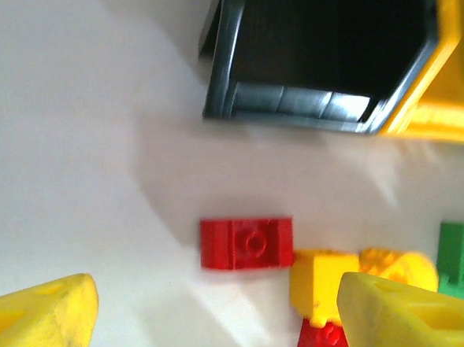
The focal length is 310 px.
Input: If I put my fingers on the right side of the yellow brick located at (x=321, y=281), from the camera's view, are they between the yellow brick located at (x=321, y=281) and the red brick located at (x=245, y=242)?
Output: no
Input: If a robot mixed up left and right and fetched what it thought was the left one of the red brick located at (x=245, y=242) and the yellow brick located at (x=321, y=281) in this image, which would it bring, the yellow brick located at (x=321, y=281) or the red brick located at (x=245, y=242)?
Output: the yellow brick
